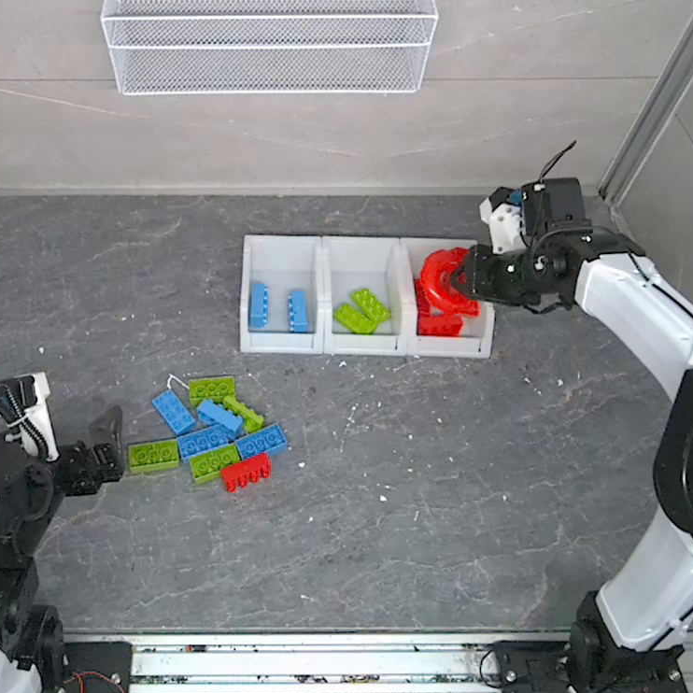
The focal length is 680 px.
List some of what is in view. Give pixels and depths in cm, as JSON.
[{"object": "blue lego brick right low", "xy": [299, 312], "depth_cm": 103.1}, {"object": "blue lego brick right upright", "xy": [260, 293], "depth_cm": 105.1}]
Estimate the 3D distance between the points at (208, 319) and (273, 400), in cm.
16.8
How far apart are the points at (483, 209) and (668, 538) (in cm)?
45.5
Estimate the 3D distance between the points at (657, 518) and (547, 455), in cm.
36.4
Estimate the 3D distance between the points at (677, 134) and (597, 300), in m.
0.630
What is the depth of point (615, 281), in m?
0.626
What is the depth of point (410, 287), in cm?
100.4
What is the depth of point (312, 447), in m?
0.927
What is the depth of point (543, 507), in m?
0.878
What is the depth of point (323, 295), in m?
0.994
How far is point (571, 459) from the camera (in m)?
0.920
